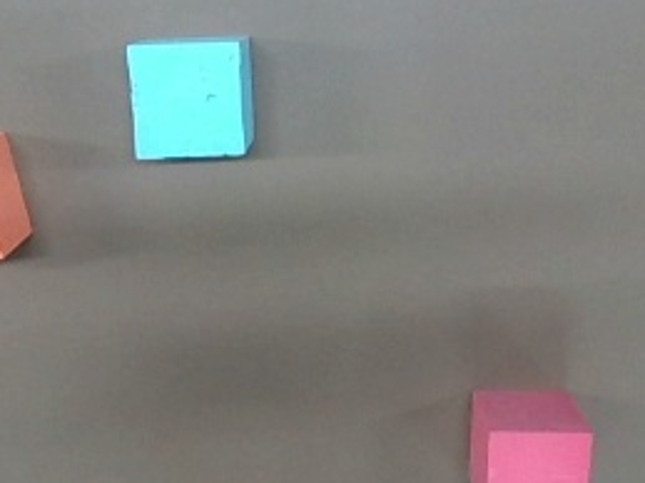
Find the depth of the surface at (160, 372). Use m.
0.595 m
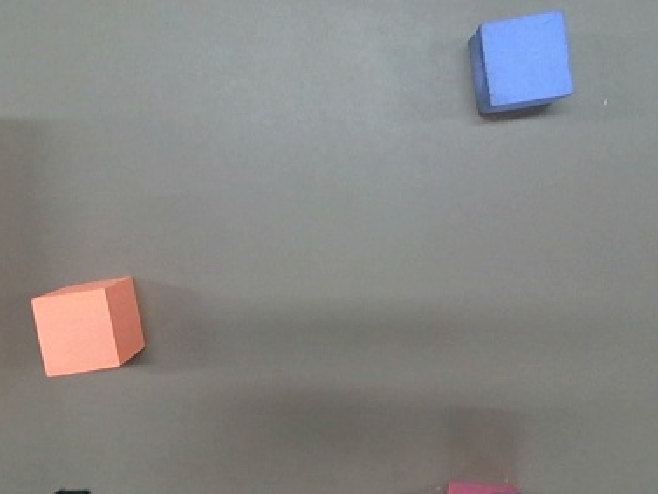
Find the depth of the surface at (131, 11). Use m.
0.550 m
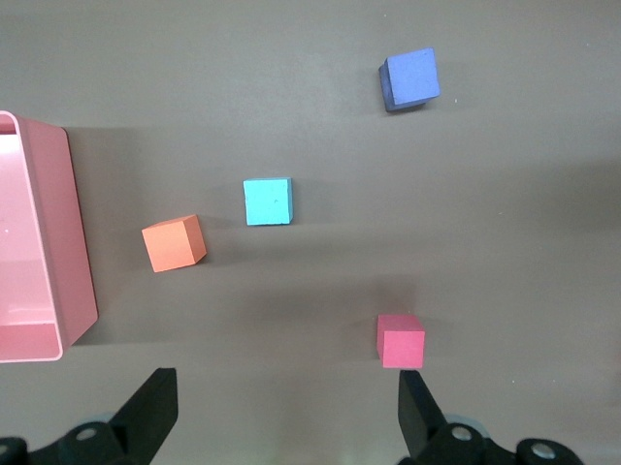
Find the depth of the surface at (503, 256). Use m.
0.576 m
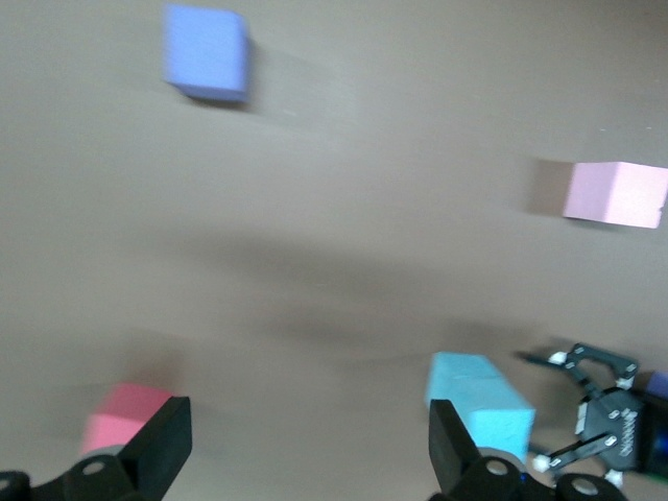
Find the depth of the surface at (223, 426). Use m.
0.465 m
